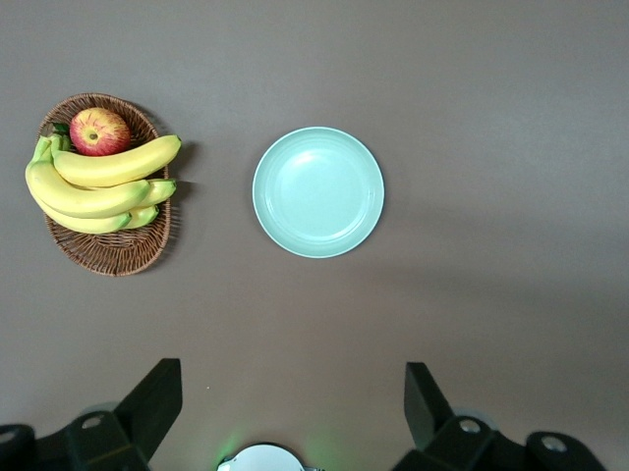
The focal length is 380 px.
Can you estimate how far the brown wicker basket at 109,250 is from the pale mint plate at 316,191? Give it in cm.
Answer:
35.6cm
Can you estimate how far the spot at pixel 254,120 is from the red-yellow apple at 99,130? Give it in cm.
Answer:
21.4cm
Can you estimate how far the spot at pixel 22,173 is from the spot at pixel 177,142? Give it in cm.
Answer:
29.1cm
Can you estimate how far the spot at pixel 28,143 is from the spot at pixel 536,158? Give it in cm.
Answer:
79.3cm
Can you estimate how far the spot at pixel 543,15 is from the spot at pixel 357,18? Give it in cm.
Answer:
26.0cm
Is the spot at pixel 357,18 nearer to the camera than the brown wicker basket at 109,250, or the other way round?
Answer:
the spot at pixel 357,18
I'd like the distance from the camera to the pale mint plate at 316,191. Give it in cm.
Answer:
59.4cm
